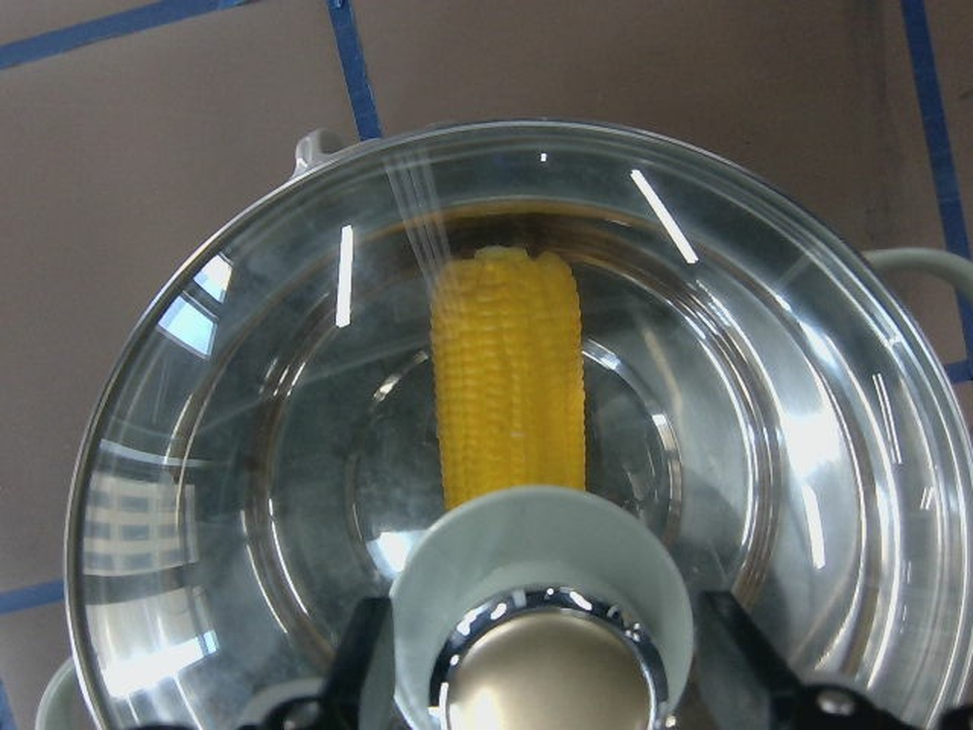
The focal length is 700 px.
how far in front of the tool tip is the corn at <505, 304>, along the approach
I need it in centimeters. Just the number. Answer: 6.8
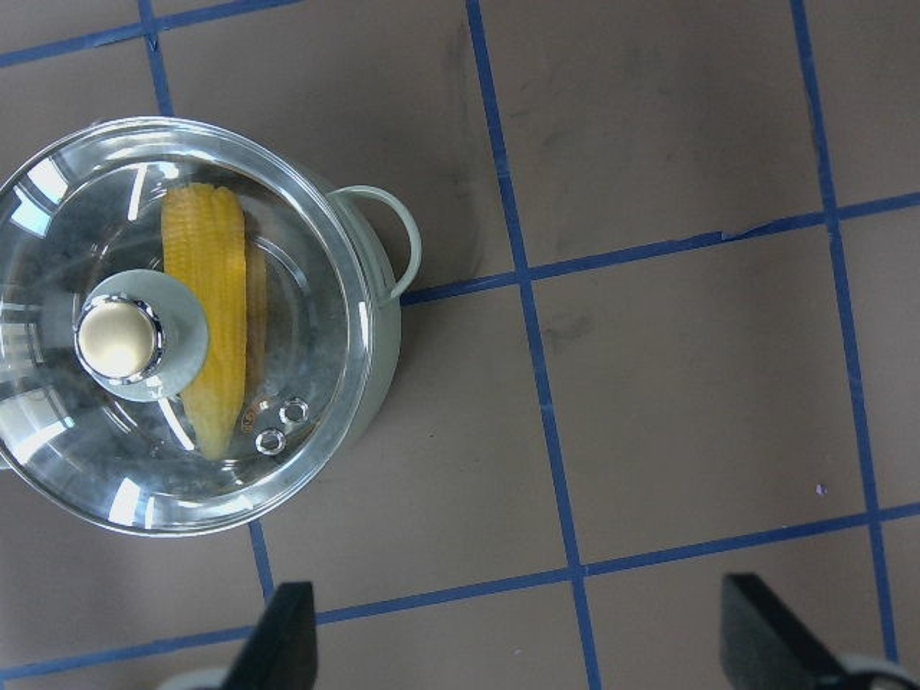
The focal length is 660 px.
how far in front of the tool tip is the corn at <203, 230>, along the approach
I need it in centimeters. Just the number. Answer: 26.6
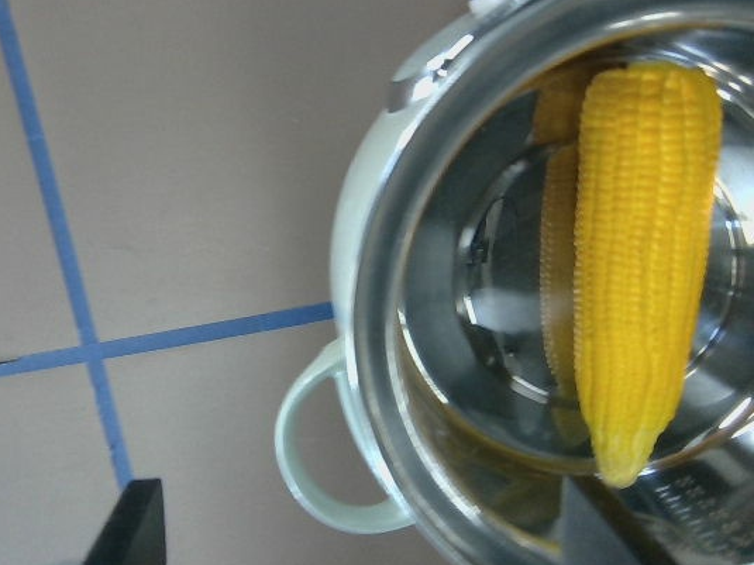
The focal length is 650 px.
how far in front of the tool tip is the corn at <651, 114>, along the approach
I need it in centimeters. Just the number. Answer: 8.8
